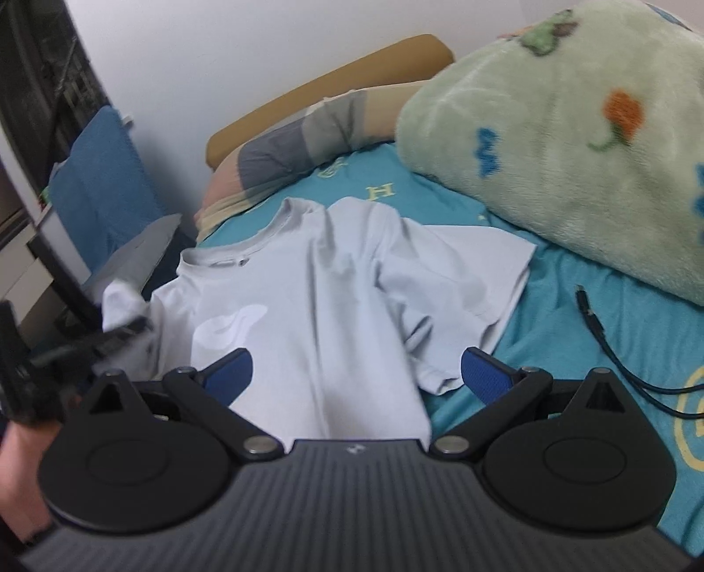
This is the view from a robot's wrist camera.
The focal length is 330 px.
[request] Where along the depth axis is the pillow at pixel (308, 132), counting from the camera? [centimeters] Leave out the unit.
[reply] 63.7
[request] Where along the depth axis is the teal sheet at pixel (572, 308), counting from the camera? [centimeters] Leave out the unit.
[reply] 21.7
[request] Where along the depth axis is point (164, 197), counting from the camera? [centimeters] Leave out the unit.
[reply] 114.2
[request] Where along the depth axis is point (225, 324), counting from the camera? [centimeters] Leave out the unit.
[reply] 32.5
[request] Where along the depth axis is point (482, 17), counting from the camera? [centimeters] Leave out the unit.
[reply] 78.6
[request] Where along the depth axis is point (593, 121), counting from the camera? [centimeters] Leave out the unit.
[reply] 18.6
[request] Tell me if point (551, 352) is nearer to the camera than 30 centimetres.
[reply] Yes.
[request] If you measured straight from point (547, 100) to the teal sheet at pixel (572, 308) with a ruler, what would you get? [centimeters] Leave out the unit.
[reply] 18.0
